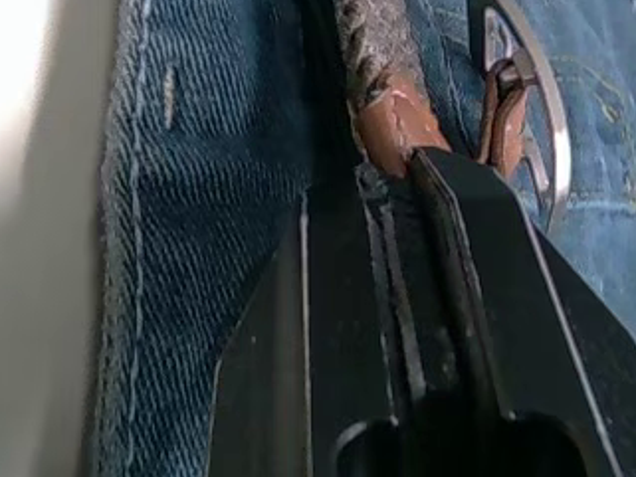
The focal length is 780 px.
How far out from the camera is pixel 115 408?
3.69 inches

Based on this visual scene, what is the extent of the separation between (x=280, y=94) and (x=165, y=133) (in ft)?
0.059

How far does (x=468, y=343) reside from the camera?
2.51 inches

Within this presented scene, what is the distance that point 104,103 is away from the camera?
97 mm

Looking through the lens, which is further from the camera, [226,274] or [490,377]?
[226,274]

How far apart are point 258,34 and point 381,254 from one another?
4.6cm

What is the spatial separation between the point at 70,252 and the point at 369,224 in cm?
3.9

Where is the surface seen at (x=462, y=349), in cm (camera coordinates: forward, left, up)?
(6.5, -1.2, -0.9)

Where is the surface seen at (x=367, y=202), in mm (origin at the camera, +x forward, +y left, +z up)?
(82, -5, 4)

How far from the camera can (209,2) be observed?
0.335 feet

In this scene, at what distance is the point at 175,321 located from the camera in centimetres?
9.7

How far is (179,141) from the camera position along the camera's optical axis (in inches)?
3.88

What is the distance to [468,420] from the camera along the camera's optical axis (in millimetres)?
62

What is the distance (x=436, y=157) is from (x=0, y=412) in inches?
2.18

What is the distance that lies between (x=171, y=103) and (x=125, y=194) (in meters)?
0.013

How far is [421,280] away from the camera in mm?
71

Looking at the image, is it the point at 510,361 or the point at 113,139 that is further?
the point at 113,139

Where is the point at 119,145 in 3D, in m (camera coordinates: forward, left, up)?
(0.096, 0.024, 0.012)

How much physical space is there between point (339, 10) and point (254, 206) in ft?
0.094

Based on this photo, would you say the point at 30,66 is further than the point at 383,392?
Yes

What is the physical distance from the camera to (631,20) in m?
0.284
